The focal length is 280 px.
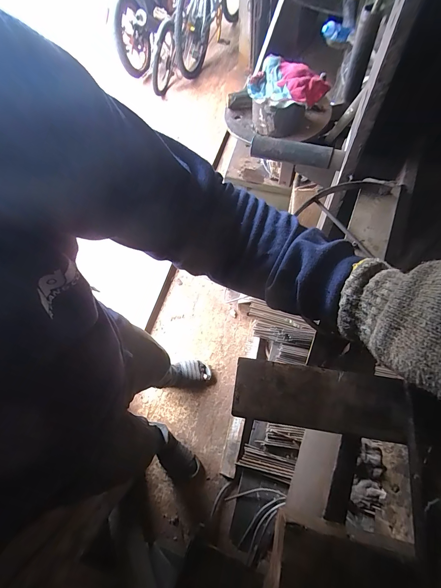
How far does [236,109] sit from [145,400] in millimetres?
1102

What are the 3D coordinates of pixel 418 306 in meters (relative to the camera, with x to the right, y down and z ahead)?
(0.118, 0.008, 0.167)

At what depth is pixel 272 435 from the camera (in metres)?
0.744

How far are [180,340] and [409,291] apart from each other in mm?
1215

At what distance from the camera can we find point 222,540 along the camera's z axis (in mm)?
671

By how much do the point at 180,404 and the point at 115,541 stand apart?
467 mm

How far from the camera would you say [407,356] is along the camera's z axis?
165 mm

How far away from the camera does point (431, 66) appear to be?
14.01 inches

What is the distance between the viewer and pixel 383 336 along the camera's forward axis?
18.2cm

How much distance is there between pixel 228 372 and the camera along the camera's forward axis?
1.227 meters

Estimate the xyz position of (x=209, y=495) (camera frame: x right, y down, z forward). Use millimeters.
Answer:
(-40, 730, 1015)

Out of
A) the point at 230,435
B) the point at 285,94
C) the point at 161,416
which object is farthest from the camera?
the point at 161,416

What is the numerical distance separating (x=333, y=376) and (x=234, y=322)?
3.589ft

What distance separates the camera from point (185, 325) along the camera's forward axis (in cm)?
135.7

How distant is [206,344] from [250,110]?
36.55 inches

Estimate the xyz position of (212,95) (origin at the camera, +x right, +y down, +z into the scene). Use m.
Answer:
(-0.062, -1.630, 2.339)

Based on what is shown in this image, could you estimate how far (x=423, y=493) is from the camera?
7.74 inches

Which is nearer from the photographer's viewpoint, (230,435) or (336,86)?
(230,435)

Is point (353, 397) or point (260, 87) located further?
point (260, 87)

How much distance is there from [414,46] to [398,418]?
0.393 meters

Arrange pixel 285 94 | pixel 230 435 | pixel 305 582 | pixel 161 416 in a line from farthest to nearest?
pixel 161 416, pixel 230 435, pixel 285 94, pixel 305 582

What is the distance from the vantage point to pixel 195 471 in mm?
1036

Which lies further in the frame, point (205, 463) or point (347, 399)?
point (205, 463)
